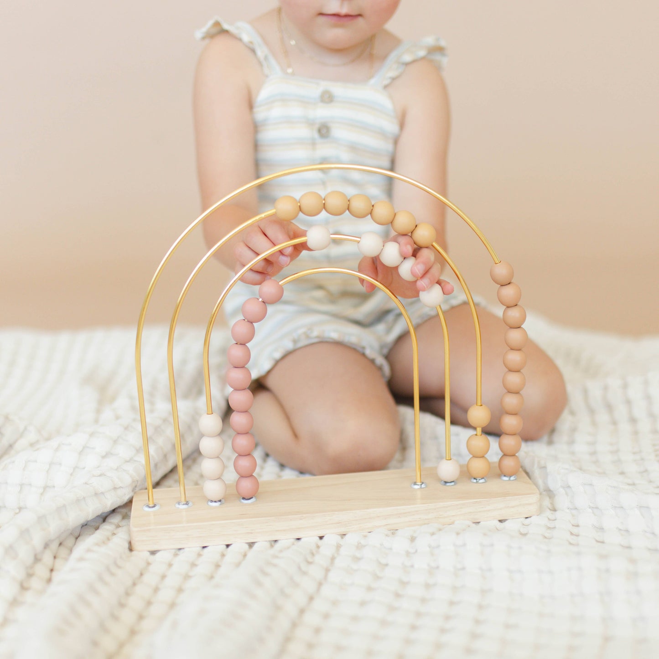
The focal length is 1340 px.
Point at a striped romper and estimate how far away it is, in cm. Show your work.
Position in the image: (309, 142)
Endpoints: (325, 81), (330, 339)
Apparent span = √((330 - 325)² + (339 - 81)²) = 258 px
Physical span ≈ 21.4 cm
Depth = focal length · physical span / apparent span = 1340 · 21.4 / 258 = 111.1 cm
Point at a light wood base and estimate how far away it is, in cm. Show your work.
Position in the image: (328, 508)
Endpoints: (130, 524), (536, 491)
Apparent span = √((536 - 130)² + (524 - 491)²) = 407 px
Physical span ≈ 28.0 cm
Depth = focal length · physical span / apparent span = 1340 · 28.0 / 407 = 92.2 cm
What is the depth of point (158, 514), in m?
0.912
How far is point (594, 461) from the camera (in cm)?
103.2
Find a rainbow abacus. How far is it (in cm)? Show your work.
Position in the image: (243, 398)
Endpoints: (134, 546), (510, 279)
Apparent span = √((510 - 134)² + (546 - 279)²) = 461 px
Physical span ≈ 31.4 cm
Depth = focal length · physical span / apparent span = 1340 · 31.4 / 461 = 91.3 cm
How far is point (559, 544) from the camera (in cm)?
89.4
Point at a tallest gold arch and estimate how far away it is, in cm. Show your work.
Position in the image: (241, 229)
Endpoints: (135, 356), (435, 192)
Apparent span = √((435 - 135)² + (356 - 192)²) = 342 px
Physical span ≈ 22.2 cm
Depth = focal length · physical span / apparent span = 1340 · 22.2 / 342 = 87.0 cm
